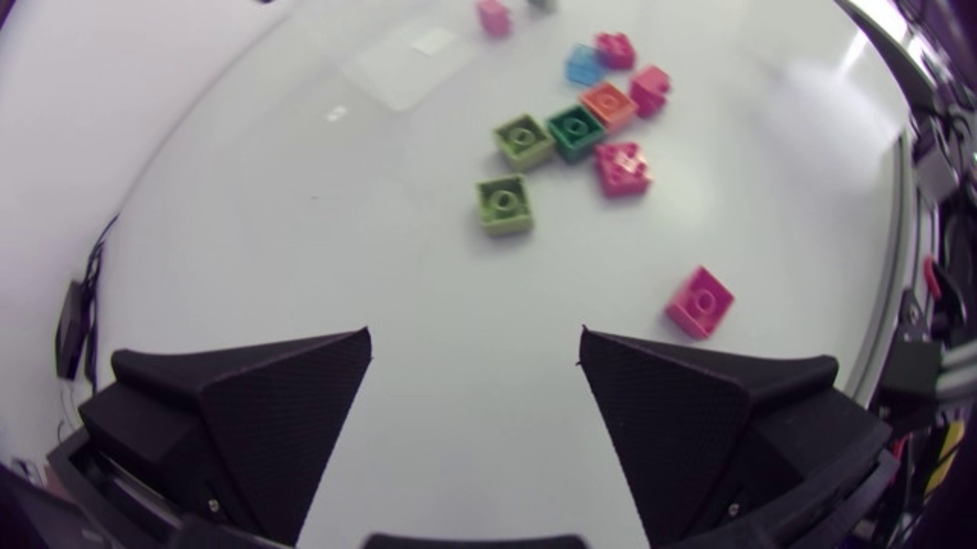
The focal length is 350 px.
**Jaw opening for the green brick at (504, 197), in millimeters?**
32 mm

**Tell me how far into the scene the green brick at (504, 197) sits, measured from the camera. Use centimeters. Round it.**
22 cm

